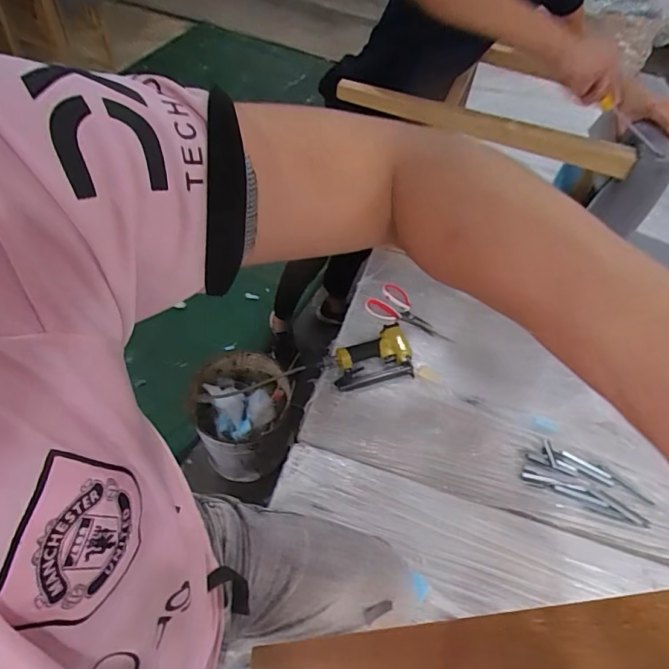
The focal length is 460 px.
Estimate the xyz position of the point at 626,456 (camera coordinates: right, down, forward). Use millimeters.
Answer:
(608, 255, 955)

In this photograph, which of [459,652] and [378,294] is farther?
[378,294]

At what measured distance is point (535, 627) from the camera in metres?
0.251

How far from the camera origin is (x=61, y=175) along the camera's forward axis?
167 mm

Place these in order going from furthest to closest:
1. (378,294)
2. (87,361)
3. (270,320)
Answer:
(270,320)
(378,294)
(87,361)

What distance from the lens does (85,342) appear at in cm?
19.2

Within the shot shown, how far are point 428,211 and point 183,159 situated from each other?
12.2 cm

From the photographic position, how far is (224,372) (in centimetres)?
138.0

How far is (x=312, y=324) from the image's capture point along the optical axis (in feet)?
6.221

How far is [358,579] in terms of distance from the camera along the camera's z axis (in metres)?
0.626

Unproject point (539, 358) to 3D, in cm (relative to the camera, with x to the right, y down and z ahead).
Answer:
(48.5, 5.8, 108.6)

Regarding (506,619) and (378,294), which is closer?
(506,619)

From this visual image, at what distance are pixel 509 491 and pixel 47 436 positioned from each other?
88.9cm

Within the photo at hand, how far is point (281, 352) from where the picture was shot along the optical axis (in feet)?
5.483

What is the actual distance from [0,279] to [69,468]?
8.4cm

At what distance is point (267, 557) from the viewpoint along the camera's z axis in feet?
1.943

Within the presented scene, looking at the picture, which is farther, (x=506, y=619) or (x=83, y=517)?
(x=506, y=619)

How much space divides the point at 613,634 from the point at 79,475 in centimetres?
25.7

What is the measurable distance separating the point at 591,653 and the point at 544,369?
93.0 centimetres

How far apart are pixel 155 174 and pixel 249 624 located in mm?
602

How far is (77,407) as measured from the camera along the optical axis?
19.8 cm

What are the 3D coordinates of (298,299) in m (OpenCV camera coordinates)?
(-0.148, -0.145, 1.889)

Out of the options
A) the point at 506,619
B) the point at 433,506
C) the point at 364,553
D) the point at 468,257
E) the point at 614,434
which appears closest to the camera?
the point at 468,257
